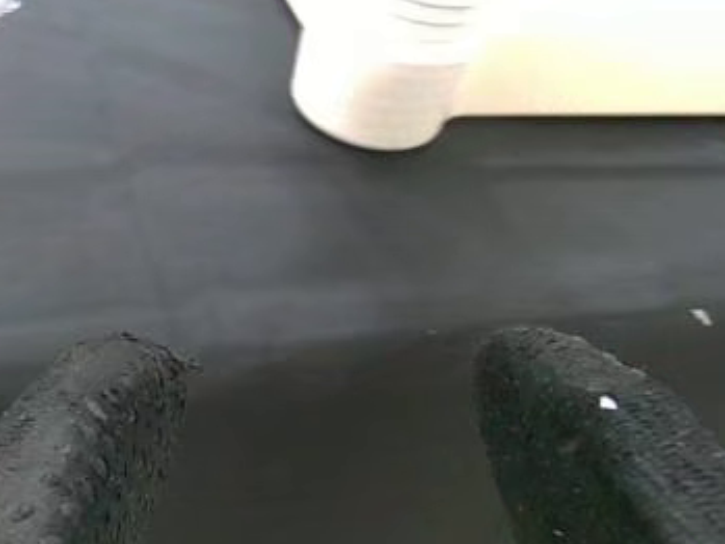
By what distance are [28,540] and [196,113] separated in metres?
0.222

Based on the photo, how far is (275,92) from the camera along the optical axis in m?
0.285

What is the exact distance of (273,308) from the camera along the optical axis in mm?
220

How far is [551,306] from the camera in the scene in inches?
9.82

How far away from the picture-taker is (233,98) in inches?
10.87

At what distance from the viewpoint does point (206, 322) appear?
210 mm

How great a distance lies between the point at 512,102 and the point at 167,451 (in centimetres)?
23.2

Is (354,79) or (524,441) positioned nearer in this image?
(524,441)

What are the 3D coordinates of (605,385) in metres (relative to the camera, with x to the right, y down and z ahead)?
(0.023, 0.011, 0.082)

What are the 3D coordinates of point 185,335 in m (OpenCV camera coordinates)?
(-0.044, 0.016, 0.205)

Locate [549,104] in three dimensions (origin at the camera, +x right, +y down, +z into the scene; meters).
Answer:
(0.065, -0.059, 0.308)

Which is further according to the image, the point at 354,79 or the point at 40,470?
the point at 354,79

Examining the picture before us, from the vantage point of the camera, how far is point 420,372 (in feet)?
0.766

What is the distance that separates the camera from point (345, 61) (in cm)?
25.9

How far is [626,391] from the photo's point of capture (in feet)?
0.265

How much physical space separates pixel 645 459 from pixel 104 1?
0.279 meters

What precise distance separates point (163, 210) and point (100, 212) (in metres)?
0.017

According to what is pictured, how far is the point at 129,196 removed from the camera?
23.2 centimetres

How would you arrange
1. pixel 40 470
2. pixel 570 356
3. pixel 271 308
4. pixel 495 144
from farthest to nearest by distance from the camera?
pixel 495 144 > pixel 271 308 > pixel 570 356 > pixel 40 470

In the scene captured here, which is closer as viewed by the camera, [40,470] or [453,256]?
[40,470]

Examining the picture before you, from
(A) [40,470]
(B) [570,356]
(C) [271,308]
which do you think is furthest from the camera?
(C) [271,308]

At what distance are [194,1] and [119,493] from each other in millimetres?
275

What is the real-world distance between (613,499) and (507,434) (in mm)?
23
